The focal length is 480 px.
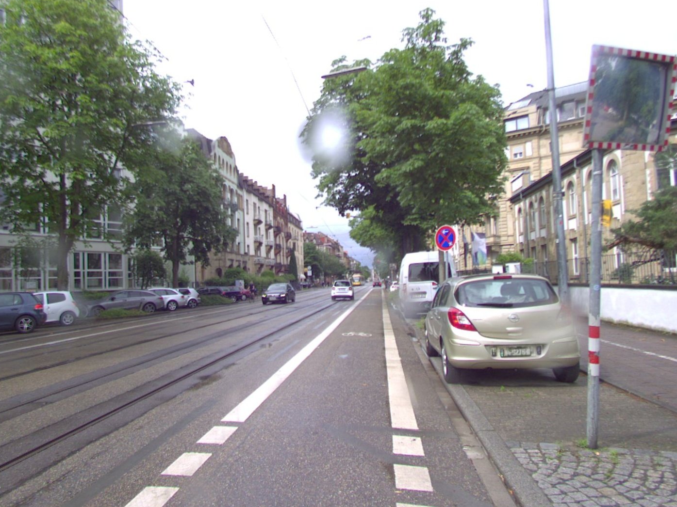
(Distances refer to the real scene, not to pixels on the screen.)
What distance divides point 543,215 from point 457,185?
2489cm

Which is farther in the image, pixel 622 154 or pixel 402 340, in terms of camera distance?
pixel 622 154

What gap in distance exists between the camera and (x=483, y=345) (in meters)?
6.34

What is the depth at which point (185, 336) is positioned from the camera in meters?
13.3

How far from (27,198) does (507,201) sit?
4629 centimetres

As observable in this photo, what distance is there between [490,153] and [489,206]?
1314 centimetres

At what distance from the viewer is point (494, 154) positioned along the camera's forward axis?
46.8 ft

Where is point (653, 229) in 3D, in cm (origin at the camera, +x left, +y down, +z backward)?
(-1077, -81, -1803)

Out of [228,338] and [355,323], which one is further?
[355,323]

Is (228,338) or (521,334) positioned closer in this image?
(521,334)

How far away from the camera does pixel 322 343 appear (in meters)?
10.9

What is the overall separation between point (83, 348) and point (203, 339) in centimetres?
295

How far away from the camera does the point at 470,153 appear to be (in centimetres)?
1486

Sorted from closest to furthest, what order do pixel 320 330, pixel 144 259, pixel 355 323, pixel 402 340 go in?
pixel 402 340 → pixel 320 330 → pixel 355 323 → pixel 144 259

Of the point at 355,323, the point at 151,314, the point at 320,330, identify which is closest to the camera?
the point at 320,330

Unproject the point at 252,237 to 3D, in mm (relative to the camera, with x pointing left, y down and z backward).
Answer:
(13865, -2420, -76321)

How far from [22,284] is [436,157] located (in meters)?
28.0

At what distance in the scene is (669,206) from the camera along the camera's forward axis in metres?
18.2

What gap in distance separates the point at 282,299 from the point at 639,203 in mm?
21773

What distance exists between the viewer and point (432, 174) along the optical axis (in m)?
15.0

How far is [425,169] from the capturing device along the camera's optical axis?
1533 cm

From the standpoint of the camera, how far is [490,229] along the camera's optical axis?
56.0 m

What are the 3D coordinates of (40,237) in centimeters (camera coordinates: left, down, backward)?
(1967, -105, -3009)
